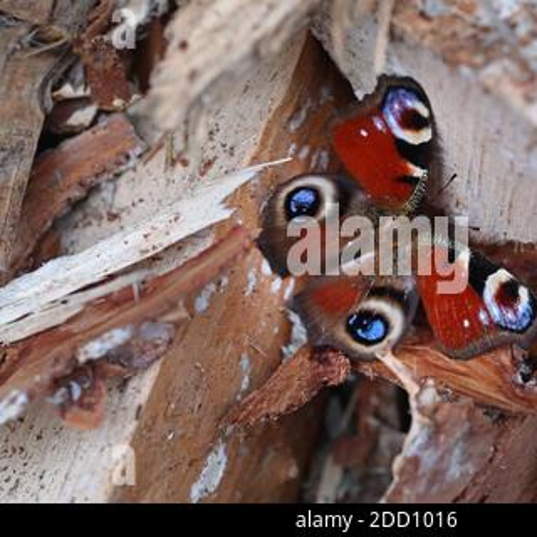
Is the butterfly at (375, 193) more than 3 centimetres in width? Answer in JSON. -> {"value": true}
What's the z-distance of the butterfly at (375, 193) from the camera, in cm? Answer in JSON. -> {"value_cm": 29.1}
